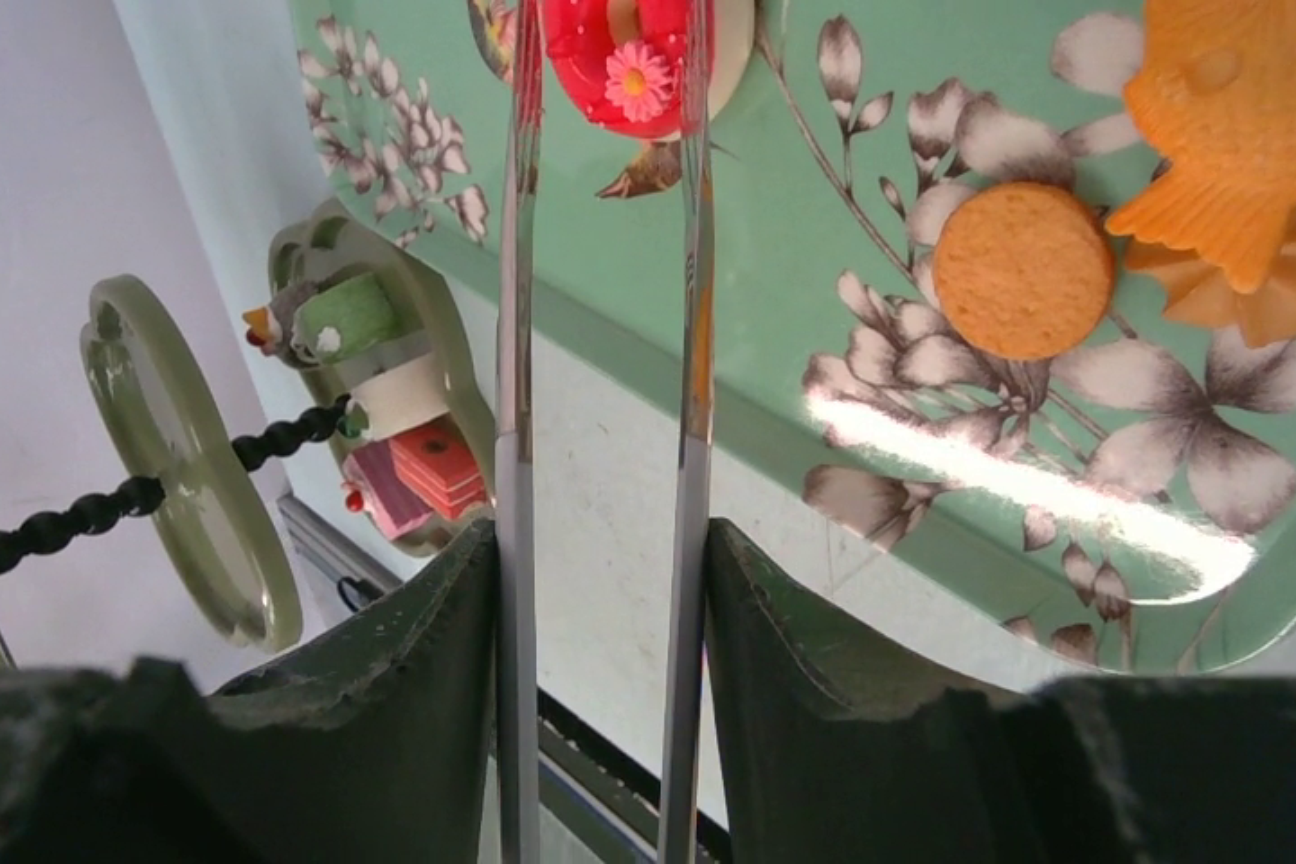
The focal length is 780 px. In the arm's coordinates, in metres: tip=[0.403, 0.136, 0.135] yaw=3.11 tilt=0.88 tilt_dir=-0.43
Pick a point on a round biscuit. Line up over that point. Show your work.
Round biscuit: at (1023, 272)
Where the gripper would land: (929, 331)
Offset right in the picture ~ 0.022 m
Offset up in the picture ~ 0.026 m
Picture right, in the arm's axes = (cos(yaw), sin(yaw)) = (cos(3.11), sin(3.11)) = (-1.000, 0.032)
Picture up, in the arm's axes = (-sin(yaw), cos(yaw)) = (-0.032, -1.000)
Move = offset right * picture right + offset up * picture up = 0.022 * (-1.000, 0.032) + 0.026 * (-0.032, -1.000) = (-0.023, -0.025) m
Goal = tip + move = (0.403, 0.136) + (-0.023, -0.025) = (0.380, 0.111) m
Distance to move = sqrt((-0.023)**2 + (-0.025)**2) = 0.034 m
Lined up before moving (within 0.02 m)? 0.034 >= 0.02, so no
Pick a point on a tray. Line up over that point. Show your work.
Tray: at (809, 236)
Where the gripper would land: (929, 331)
Offset right in the picture ~ -0.043 m
Offset up in the picture ~ 0.017 m
Picture right, in the arm's axes = (cos(yaw), sin(yaw)) = (cos(3.11), sin(3.11)) = (-1.000, 0.032)
Picture up, in the arm's axes = (-sin(yaw), cos(yaw)) = (-0.032, -1.000)
Move = offset right * picture right + offset up * picture up = -0.043 * (-1.000, 0.032) + 0.017 * (-0.032, -1.000) = (0.042, -0.018) m
Goal = tip + move = (0.403, 0.136) + (0.042, -0.018) = (0.445, 0.118) m
Distance to move = sqrt(0.042**2 + (-0.018)**2) = 0.046 m
Lined up before moving (within 0.02 m)? 0.046 >= 0.02, so no
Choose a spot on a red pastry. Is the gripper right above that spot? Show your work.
Red pastry: at (623, 62)
Where the gripper would land: (929, 331)
Offset right in the picture ~ -0.083 m
Offset up in the picture ~ 0.065 m
Picture right, in the arm's axes = (cos(yaw), sin(yaw)) = (cos(3.11), sin(3.11)) = (-1.000, 0.032)
Picture up, in the arm's axes = (-sin(yaw), cos(yaw)) = (-0.032, -1.000)
Move = offset right * picture right + offset up * picture up = -0.083 * (-1.000, 0.032) + 0.065 * (-0.032, -1.000) = (0.081, -0.068) m
Goal = tip + move = (0.403, 0.136) + (0.081, -0.068) = (0.484, 0.068) m
Distance to move = sqrt(0.081**2 + (-0.068)**2) = 0.106 m
Lined up (within 0.02 m)? 0.106 >= 0.02, so no
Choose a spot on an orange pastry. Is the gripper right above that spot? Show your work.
Orange pastry: at (1257, 126)
Where the gripper would land: (929, 331)
Offset right in the picture ~ 0.058 m
Offset up in the picture ~ 0.067 m
Picture right, in the arm's axes = (cos(yaw), sin(yaw)) = (cos(3.11), sin(3.11)) = (-1.000, 0.032)
Picture up, in the arm's axes = (-sin(yaw), cos(yaw)) = (-0.032, -1.000)
Move = offset right * picture right + offset up * picture up = 0.058 * (-1.000, 0.032) + 0.067 * (-0.032, -1.000) = (-0.060, -0.065) m
Goal = tip + move = (0.403, 0.136) + (-0.060, -0.065) = (0.343, 0.071) m
Distance to move = sqrt((-0.060)**2 + (-0.065)**2) = 0.088 m
Lined up (within 0.02 m)? 0.088 >= 0.02, so no
